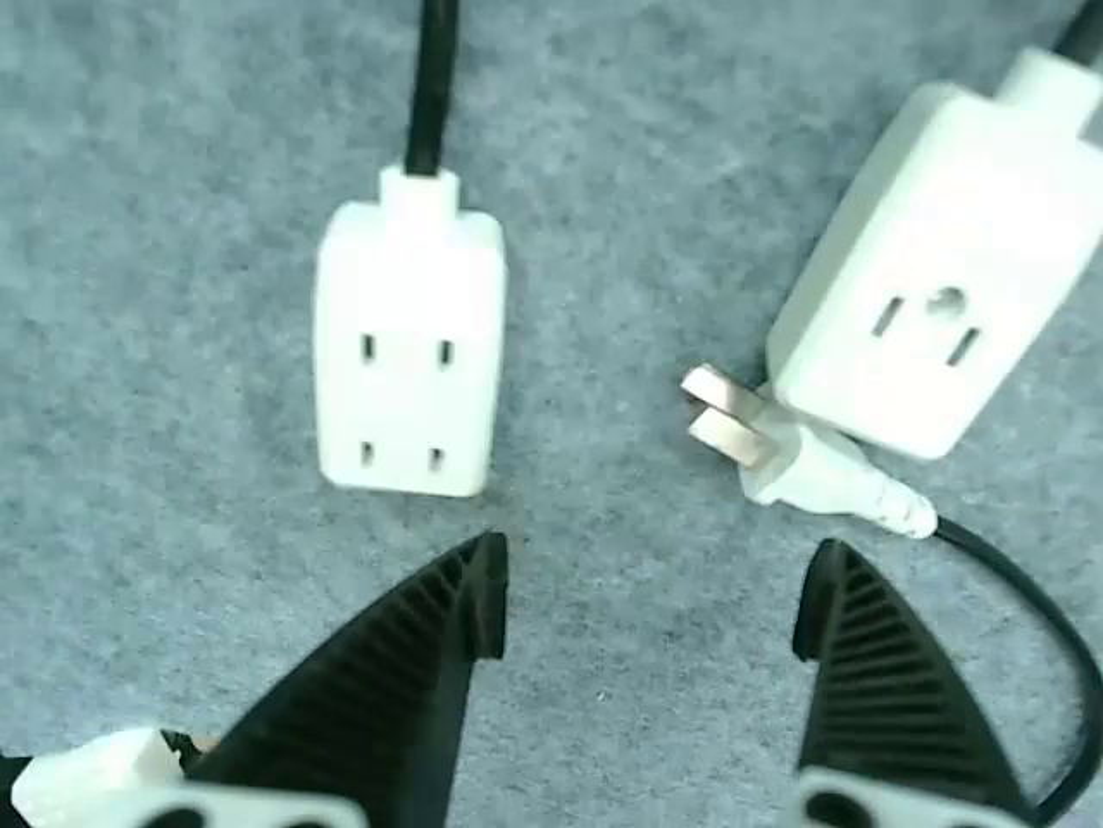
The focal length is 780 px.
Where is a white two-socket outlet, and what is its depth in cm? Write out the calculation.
Location: (411, 345)
Edges: (322, 241), (504, 251)
Span in the image = sqrt((504 - 322)^2 + (251 - 241)^2) = 182 px
Actual span ≈ 2.8 cm
Distance = focal length * actual span / span in the image = 780 * 2.8 / 182 = 12.0 cm
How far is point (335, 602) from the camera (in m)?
0.19
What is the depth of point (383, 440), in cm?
13.8
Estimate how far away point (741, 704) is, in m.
0.19
